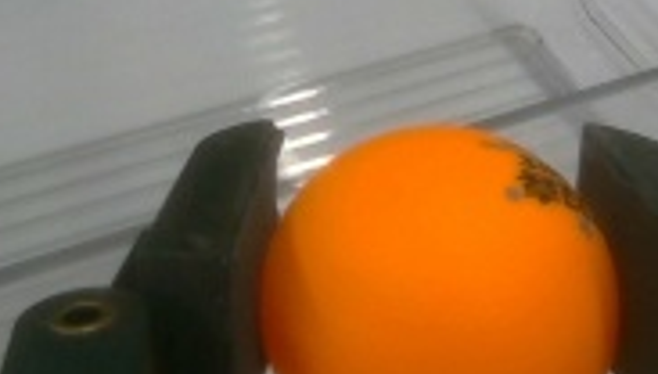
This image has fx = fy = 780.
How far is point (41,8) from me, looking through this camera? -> 214 millimetres
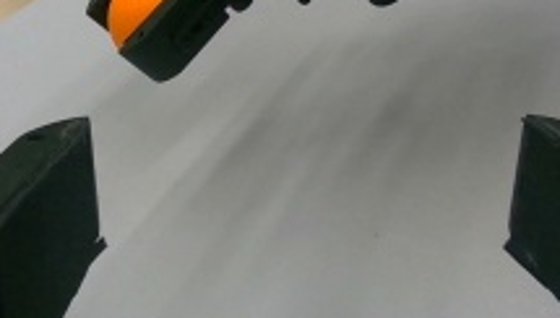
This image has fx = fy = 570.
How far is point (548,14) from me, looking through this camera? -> 389 millimetres
